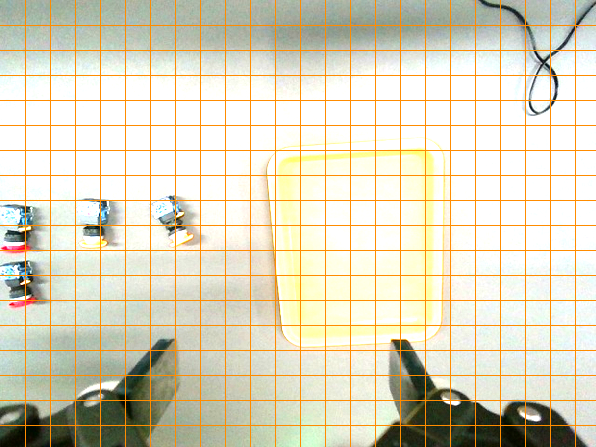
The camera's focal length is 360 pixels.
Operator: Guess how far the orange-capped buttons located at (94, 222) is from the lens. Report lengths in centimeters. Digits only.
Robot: 59.2
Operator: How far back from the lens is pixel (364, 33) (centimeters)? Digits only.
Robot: 53.1
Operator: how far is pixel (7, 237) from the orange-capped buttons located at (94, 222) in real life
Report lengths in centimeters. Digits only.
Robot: 15.7
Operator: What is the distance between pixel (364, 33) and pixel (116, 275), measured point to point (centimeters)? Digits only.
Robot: 57.3
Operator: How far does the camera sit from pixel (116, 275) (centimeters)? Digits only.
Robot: 63.7
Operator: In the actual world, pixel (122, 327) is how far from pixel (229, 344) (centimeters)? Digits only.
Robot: 20.1
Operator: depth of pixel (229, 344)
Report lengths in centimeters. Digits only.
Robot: 65.8
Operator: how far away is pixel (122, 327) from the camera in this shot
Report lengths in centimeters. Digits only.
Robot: 66.0
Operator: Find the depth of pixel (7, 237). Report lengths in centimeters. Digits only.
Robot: 60.4
